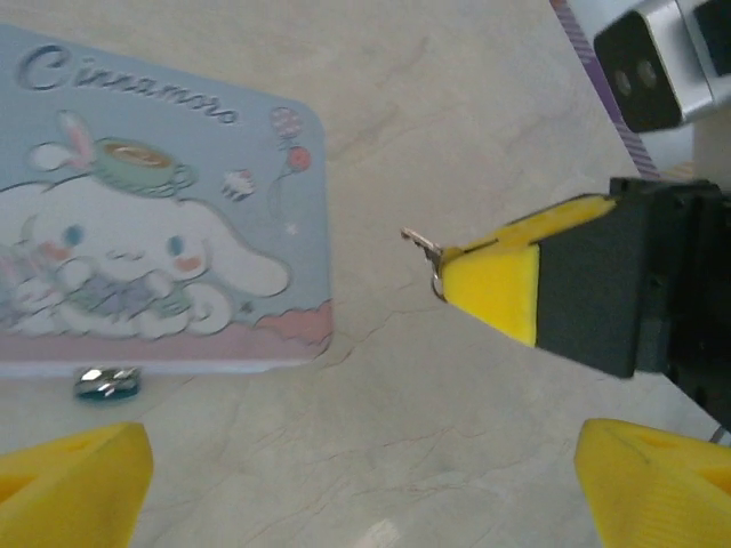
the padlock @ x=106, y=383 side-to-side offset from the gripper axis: left: 10.7 centimetres
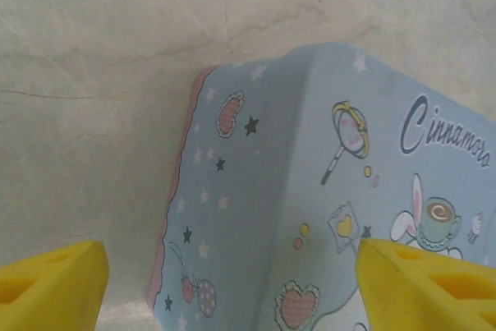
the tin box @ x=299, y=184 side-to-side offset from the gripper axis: right: 1.7 centimetres
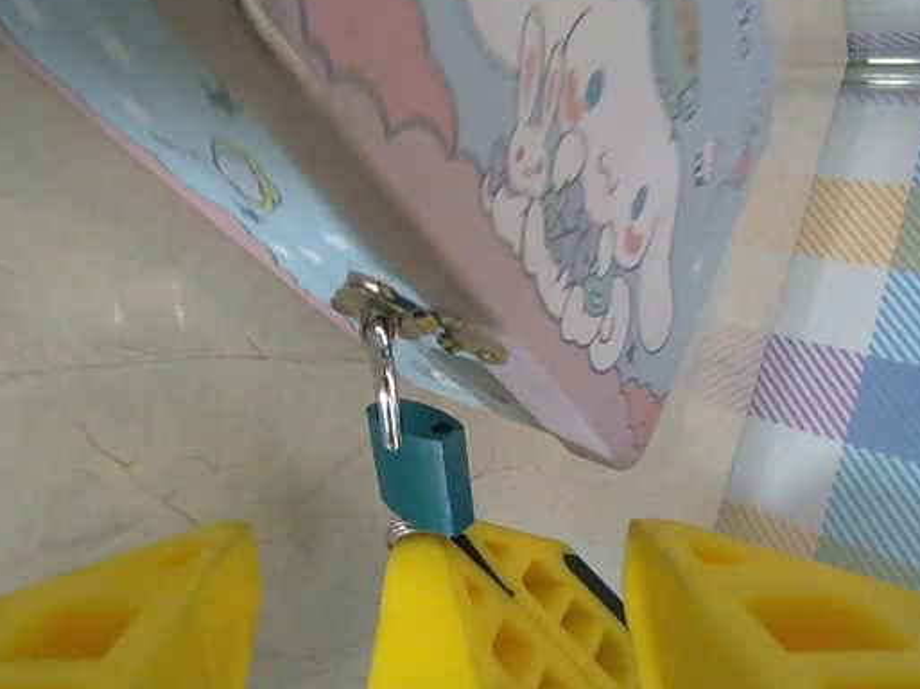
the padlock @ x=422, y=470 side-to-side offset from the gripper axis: left: 0.3 centimetres
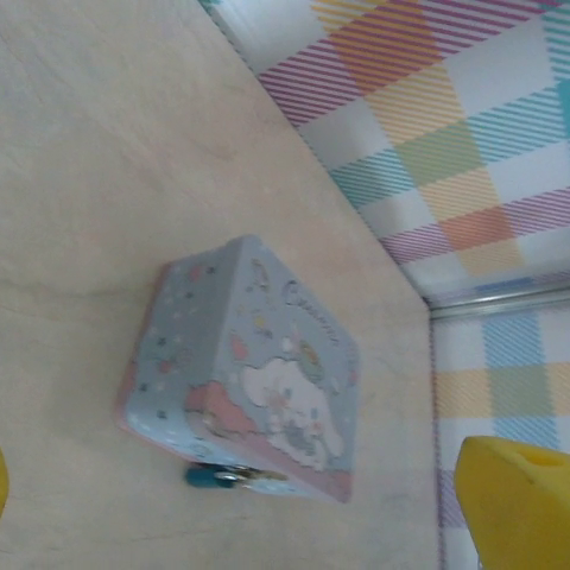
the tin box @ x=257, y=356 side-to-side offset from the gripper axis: right: 1.8 centimetres
